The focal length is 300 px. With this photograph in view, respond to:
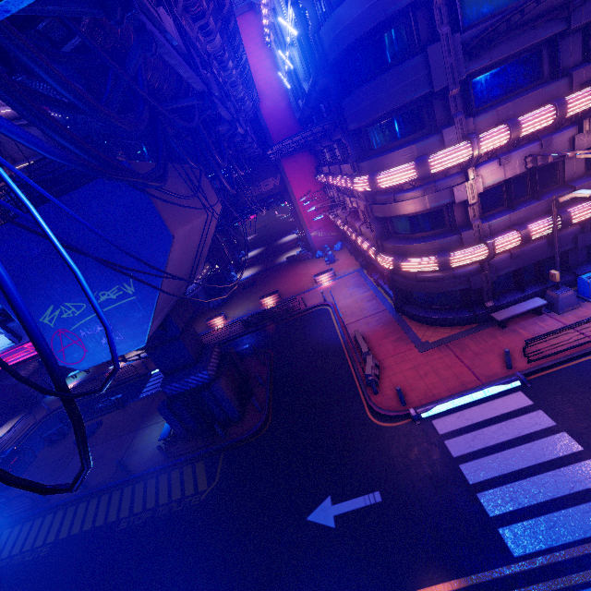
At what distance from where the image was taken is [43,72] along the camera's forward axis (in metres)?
2.92

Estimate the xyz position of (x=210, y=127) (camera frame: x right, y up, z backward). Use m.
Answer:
(-3.33, 6.54, -11.53)

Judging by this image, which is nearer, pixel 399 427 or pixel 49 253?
pixel 49 253

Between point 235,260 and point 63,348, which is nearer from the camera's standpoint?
point 63,348

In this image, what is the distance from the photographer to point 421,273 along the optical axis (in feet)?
54.4

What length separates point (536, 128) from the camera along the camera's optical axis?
12.2 meters

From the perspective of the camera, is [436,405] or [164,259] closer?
[164,259]

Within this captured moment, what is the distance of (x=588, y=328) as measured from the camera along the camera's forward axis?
43.8ft

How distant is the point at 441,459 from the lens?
440 inches

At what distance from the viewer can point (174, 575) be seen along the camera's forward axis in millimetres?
11344

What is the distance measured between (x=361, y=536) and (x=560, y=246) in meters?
16.2

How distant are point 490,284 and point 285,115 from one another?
1113 inches

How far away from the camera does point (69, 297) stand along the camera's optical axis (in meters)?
11.4

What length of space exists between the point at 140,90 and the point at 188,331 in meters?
13.8

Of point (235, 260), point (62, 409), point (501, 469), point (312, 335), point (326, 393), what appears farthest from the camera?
point (235, 260)

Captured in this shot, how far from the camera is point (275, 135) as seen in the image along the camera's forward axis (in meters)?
33.3

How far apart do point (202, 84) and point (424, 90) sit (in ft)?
30.2

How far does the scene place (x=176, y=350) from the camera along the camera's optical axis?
16188mm

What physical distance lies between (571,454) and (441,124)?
13323 mm

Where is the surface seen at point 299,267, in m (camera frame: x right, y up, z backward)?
(0.53, 3.60, -37.78)

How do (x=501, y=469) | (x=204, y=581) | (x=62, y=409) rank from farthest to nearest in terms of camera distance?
(x=62, y=409)
(x=204, y=581)
(x=501, y=469)

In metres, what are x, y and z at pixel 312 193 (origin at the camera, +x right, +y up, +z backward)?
(2.08, 12.41, -35.94)

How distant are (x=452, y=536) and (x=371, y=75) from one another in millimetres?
17684
